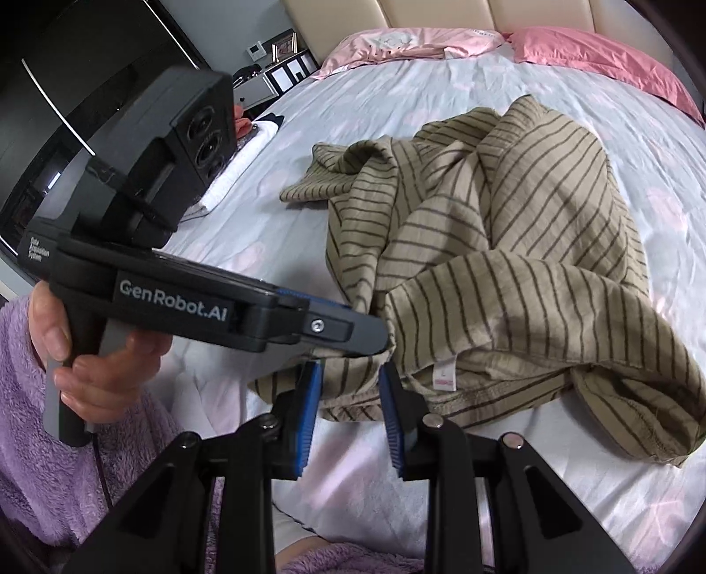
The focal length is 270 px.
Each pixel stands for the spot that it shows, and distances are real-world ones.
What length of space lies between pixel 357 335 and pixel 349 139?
40.2cm

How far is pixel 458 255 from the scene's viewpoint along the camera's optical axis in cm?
14.4

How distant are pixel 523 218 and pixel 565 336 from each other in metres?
0.080

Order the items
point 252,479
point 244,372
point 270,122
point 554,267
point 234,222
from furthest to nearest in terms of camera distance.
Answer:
point 270,122, point 234,222, point 244,372, point 554,267, point 252,479

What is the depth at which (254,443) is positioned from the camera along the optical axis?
6.8 cm

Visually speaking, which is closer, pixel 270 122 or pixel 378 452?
pixel 378 452

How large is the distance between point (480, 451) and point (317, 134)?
0.565 m

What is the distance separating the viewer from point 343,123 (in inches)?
17.95

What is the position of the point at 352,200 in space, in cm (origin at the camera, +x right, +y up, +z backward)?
(0.2, 8.6, -22.4)

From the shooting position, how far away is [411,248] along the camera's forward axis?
0.543 feet

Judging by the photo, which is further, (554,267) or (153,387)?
(153,387)

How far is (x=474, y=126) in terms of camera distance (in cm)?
21.2

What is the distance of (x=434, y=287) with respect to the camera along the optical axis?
150 mm

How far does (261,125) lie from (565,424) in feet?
2.464

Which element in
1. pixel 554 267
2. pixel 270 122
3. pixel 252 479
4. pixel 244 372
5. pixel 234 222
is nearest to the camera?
pixel 252 479

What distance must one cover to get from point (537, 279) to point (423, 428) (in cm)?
10.6

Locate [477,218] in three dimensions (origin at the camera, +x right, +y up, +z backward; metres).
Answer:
(0.083, 0.053, -0.158)

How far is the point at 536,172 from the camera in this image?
14.0cm

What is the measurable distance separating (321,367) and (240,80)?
5.194ft

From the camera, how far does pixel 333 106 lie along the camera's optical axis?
1.797ft

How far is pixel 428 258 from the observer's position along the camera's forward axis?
0.162 metres

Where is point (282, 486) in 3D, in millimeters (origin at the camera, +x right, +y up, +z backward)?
(-58, -161, -189)

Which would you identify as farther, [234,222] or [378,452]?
[234,222]
